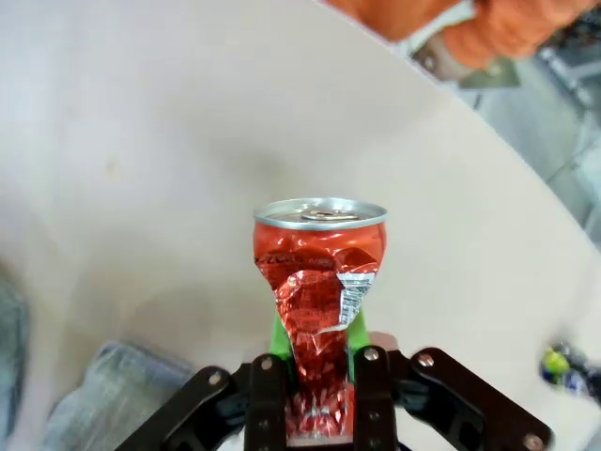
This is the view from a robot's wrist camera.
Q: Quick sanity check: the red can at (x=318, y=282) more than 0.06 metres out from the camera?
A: Yes.
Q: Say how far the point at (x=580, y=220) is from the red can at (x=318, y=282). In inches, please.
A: 77 inches.
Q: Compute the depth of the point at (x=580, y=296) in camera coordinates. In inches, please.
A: 12 inches.
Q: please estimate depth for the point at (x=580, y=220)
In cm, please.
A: 138 centimetres.
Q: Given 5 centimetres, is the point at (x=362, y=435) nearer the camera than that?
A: No.
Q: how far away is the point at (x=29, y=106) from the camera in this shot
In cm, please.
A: 19 centimetres.
